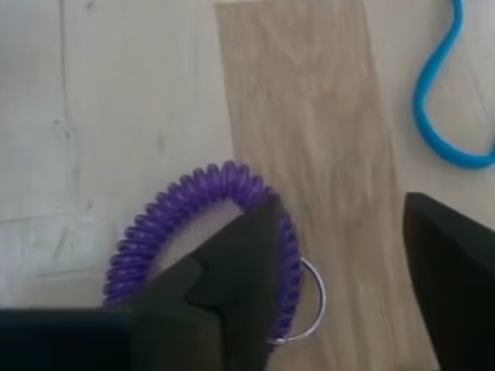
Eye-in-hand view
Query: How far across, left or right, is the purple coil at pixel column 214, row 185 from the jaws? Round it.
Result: Around 3 cm to the left.
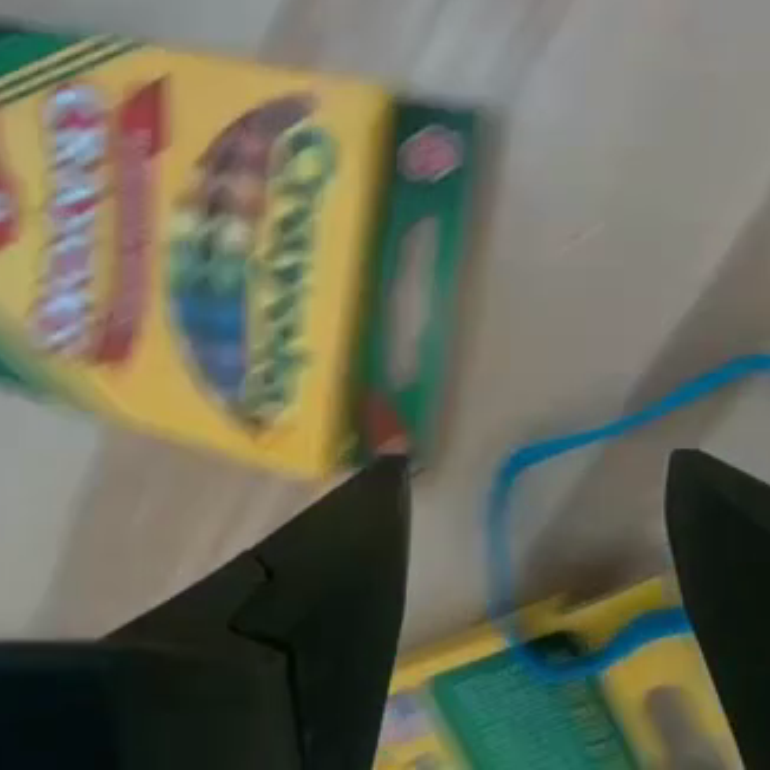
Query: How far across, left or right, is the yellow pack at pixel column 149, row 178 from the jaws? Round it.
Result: Around 7 cm to the left.
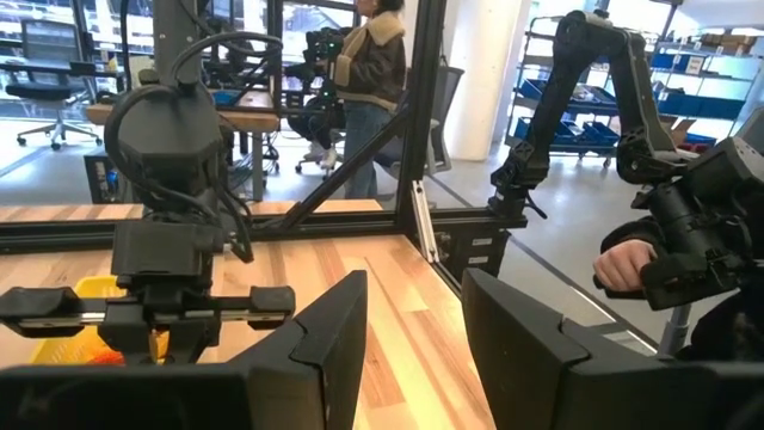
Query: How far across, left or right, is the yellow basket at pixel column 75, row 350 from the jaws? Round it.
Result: Around 30 cm to the left.
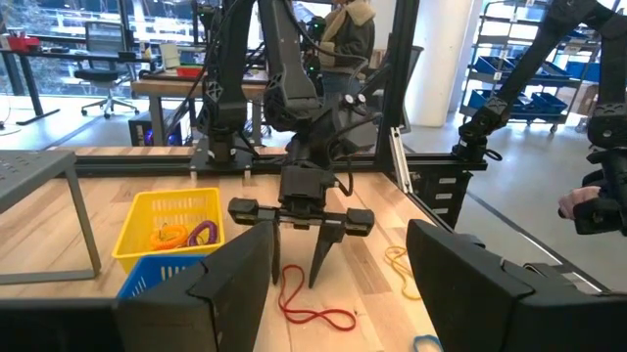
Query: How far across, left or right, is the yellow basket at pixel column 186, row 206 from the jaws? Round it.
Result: Around 20 cm to the left.
